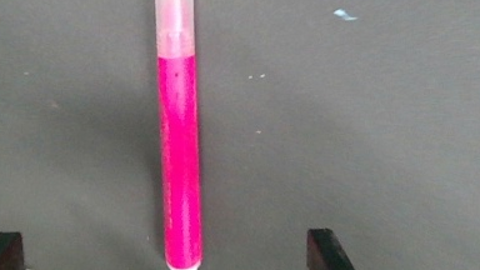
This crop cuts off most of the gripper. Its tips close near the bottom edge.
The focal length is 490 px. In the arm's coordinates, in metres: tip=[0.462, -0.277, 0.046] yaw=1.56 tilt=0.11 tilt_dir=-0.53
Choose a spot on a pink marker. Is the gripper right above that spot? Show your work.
Pink marker: at (179, 136)
Going straight down, the gripper lands at: (176, 216)
Offset right in the picture ≈ 0.003 m
Offset up in the picture ≈ 0.034 m
Picture right, in the arm's axes = (cos(yaw), sin(yaw)) = (cos(1.56), sin(1.56)) = (0.011, 1.000)
Picture up, in the arm's axes = (-sin(yaw), cos(yaw)) = (-1.000, 0.011)
Move = offset right · picture right + offset up · picture up = 0.003 · (0.011, 1.000) + 0.034 · (-1.000, 0.011) = (-0.034, 0.003) m
New position = tip + move = (0.462, -0.277) + (-0.034, 0.003) = (0.428, -0.274) m
Distance to move = √((-0.034)² + 0.003²) = 0.034 m
Lined up (within 0.02 m)? 0.034 ≥ 0.02, so no
